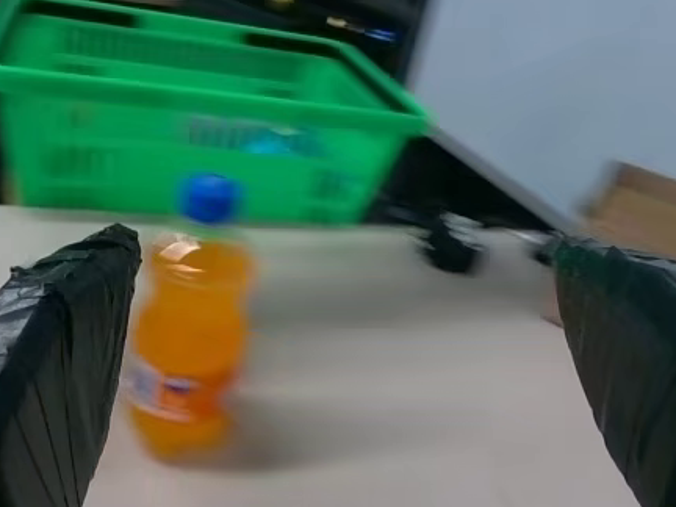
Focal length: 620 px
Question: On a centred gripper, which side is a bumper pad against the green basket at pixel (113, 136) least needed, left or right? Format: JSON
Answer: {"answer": "right"}

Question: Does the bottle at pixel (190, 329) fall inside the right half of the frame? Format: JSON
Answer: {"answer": "no"}

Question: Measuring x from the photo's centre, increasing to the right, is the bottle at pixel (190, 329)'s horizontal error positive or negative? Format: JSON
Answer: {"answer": "negative"}

